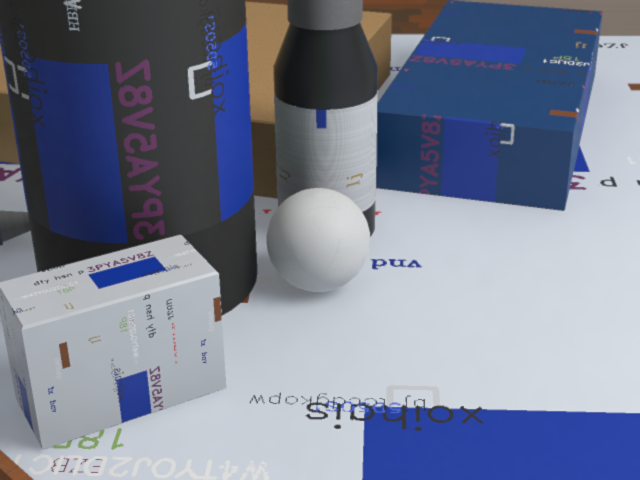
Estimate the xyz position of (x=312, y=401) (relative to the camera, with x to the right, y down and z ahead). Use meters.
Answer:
(-0.003, 0.055, 0.363)

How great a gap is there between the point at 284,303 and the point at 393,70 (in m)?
0.272

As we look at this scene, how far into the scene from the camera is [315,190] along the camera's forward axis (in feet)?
1.356

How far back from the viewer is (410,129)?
48.7cm

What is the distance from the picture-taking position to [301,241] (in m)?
0.401

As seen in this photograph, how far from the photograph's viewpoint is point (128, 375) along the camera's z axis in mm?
346

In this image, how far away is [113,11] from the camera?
339 mm

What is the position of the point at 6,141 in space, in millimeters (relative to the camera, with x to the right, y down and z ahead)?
(-156, -49, 531)

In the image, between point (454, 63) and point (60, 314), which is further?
point (454, 63)

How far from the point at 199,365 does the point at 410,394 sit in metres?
0.073

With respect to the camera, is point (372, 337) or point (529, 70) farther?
point (529, 70)

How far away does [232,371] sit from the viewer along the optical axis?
1.242 ft

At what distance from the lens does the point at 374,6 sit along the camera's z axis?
2.868 m

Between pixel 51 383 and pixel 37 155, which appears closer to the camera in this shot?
pixel 51 383

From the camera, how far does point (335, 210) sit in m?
0.404

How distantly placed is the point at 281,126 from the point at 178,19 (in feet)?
0.324

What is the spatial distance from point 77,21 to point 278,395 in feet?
0.462
